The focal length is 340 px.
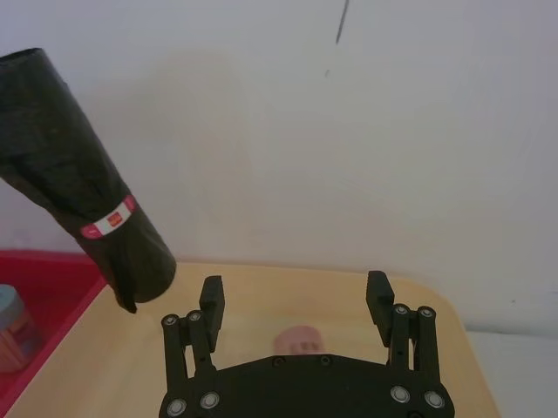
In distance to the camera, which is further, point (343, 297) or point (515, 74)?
point (343, 297)

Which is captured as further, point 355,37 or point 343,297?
point 343,297

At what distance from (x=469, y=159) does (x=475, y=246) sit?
0.317 ft

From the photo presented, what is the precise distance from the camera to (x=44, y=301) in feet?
1.342

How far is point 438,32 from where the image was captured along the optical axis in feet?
0.802

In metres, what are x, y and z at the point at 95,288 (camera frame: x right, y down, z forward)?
(-0.189, 0.083, 0.355)

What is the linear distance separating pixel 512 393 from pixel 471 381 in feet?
0.291

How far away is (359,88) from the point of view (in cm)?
27.0

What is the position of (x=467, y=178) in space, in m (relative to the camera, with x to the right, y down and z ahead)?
(0.168, -0.027, 0.300)

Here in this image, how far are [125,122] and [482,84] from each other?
297 mm

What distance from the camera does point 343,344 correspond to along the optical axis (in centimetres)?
34.2

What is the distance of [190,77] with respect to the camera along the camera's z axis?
28.3 centimetres

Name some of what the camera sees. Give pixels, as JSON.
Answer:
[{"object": "small red-and-white label", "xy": [108, 218]}]

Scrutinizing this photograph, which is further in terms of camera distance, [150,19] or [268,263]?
[268,263]

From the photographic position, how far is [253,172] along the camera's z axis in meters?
0.320

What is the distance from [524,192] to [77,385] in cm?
43.3

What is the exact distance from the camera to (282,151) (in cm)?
30.6

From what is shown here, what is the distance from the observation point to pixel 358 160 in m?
0.302
